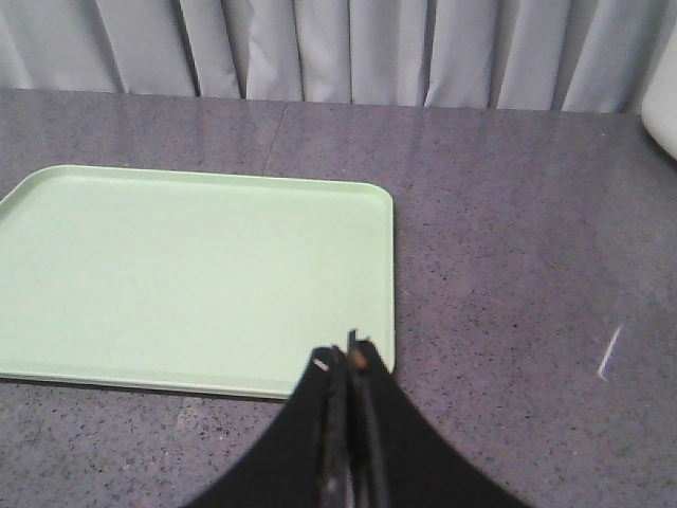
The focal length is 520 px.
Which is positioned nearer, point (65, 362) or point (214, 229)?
point (65, 362)

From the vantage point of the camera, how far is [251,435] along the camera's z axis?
1.075 feet

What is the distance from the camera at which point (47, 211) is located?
0.51m

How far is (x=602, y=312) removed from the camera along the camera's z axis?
417mm

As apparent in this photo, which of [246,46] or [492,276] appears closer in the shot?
[492,276]

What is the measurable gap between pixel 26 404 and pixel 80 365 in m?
0.04

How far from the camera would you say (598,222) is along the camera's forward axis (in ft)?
1.69

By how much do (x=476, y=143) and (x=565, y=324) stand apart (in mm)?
305

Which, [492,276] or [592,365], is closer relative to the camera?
[592,365]

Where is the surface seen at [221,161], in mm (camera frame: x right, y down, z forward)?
(-131, -93, 601)

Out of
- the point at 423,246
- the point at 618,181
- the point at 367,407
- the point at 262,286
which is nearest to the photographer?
the point at 367,407

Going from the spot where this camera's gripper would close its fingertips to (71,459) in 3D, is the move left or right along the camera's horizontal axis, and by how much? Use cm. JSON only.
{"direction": "left", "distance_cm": 16.1}

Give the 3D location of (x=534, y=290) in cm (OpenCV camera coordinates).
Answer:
(16.6, 4.1, 43.6)

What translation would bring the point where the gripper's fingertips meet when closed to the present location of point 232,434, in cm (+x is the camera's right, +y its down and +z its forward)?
(-6.8, 8.9, 21.2)

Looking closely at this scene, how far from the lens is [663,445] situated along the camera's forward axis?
0.33 m

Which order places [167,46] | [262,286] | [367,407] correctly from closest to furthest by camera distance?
[367,407] < [262,286] < [167,46]

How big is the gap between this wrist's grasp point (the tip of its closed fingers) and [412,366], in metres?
0.27

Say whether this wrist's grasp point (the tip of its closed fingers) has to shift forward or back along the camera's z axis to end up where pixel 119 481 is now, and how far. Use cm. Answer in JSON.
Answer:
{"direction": "forward", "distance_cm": 18.8}

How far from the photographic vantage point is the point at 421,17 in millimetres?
662

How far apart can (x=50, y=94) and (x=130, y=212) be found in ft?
1.18

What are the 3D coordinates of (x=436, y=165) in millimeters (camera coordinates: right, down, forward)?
(117, -88, 601)

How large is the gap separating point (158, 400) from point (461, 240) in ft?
0.97

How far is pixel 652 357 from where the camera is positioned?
38.2cm

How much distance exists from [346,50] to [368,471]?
2.289 ft

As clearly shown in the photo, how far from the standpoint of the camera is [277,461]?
0.07 metres

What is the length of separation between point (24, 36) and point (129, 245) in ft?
1.46

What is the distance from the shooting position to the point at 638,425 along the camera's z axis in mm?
337
